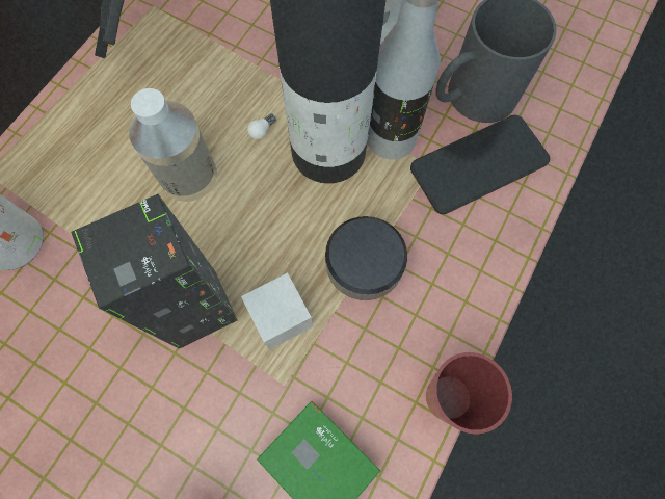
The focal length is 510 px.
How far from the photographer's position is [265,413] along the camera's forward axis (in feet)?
1.66

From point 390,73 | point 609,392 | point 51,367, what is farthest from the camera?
point 609,392

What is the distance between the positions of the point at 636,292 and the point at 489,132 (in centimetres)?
81.6

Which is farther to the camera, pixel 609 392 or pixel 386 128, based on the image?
pixel 609 392

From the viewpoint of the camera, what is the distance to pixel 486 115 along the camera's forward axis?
60.2cm

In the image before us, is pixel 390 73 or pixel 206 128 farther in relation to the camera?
pixel 206 128

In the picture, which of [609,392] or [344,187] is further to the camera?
[609,392]

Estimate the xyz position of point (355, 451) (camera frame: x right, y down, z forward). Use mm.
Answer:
(21, 185, 466)

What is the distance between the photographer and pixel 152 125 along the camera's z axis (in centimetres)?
46.5

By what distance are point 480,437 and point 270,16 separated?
90.4 cm

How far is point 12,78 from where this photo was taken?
1367 millimetres

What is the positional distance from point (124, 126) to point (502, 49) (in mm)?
463

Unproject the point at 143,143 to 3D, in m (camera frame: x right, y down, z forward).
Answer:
(-0.177, -0.099, 0.478)

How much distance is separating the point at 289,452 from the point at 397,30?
0.39 meters

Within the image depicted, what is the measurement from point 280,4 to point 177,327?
28.2cm

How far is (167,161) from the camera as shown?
491mm

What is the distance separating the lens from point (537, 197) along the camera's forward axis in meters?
0.58

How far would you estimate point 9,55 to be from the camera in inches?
54.77

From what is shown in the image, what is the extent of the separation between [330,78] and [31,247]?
37.1cm

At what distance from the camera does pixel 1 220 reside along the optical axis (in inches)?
19.22

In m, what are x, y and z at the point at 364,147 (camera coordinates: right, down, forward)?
(0.035, -0.112, 0.554)

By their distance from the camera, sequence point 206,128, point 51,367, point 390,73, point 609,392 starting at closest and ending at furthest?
point 390,73 < point 51,367 < point 206,128 < point 609,392

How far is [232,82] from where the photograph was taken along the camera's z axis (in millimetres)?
630
